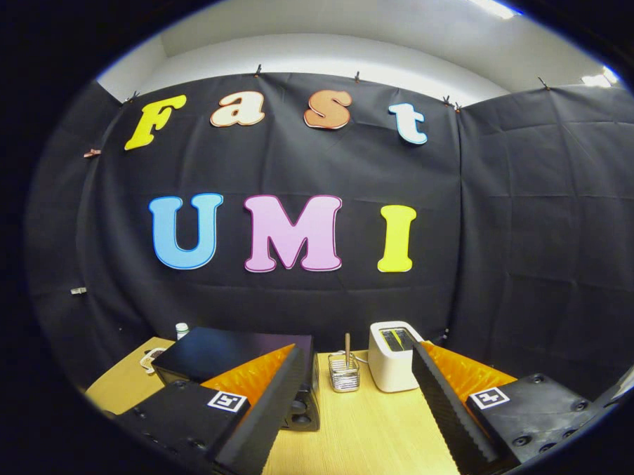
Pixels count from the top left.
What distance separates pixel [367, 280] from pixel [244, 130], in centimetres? Best guess: 92.9 cm.
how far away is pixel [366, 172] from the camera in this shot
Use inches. I'd say 37.2 in.
